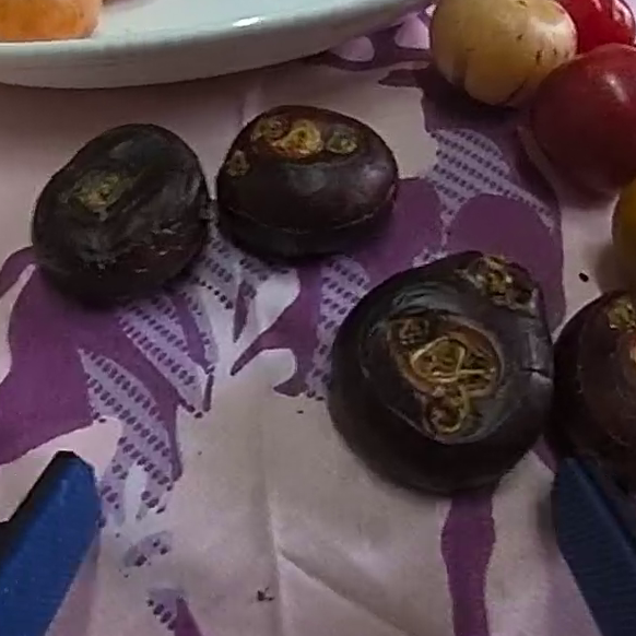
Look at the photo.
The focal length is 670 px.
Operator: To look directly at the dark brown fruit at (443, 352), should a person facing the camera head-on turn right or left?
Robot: left
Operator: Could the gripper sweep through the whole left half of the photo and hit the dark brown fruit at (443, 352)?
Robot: no
